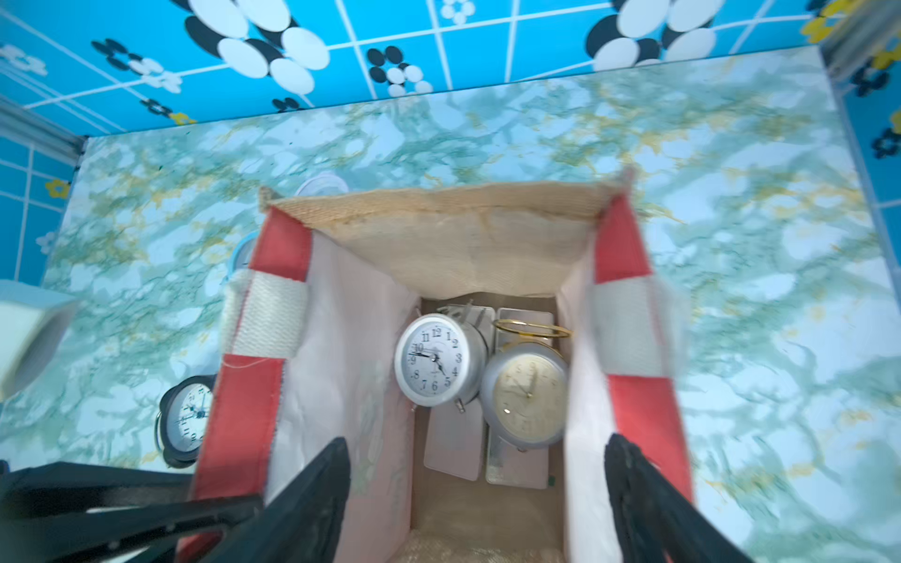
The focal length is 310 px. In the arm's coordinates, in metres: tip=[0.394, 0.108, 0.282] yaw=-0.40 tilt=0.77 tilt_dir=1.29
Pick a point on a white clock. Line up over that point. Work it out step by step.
White clock: at (442, 350)
Going straight down, the gripper lands at: (492, 407)
Gap right in the picture ~ -0.048 m
Gap up in the picture ~ 0.048 m
Picture right, in the arm's axes = (cos(yaw), sin(yaw)) = (cos(-0.40), sin(-0.40)) = (0.921, -0.389)
Picture up, in the arm's axes = (-sin(yaw), cos(yaw)) = (0.389, 0.921)
Move = gap right * picture right + gap up * picture up = -0.048 * (0.921, -0.389) + 0.048 * (0.389, 0.921) = (-0.026, 0.063) m
Goal = tip + move = (0.394, 0.108) + (-0.026, 0.063) = (0.368, 0.171) m
Length of the move = sqrt((-0.026)**2 + 0.063**2) = 0.068 m
Lined up to begin with (within 0.02 m)? 0.068 >= 0.02, so no
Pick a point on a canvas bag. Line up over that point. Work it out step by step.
Canvas bag: at (405, 231)
Going straight down, the gripper lands at: (492, 407)
Gap right in the picture ~ -0.047 m
Gap up in the picture ~ 0.103 m
Picture right, in the arm's axes = (cos(yaw), sin(yaw)) = (cos(-0.40), sin(-0.40)) = (0.921, -0.389)
Picture up, in the arm's axes = (-sin(yaw), cos(yaw)) = (0.389, 0.921)
Move = gap right * picture right + gap up * picture up = -0.047 * (0.921, -0.389) + 0.103 * (0.389, 0.921) = (-0.003, 0.113) m
Goal = tip + move = (0.394, 0.108) + (-0.003, 0.113) = (0.391, 0.221) m
Length of the move = sqrt((-0.003)**2 + 0.113**2) = 0.113 m
Lined up to begin with (within 0.02 m)? 0.113 >= 0.02, so no
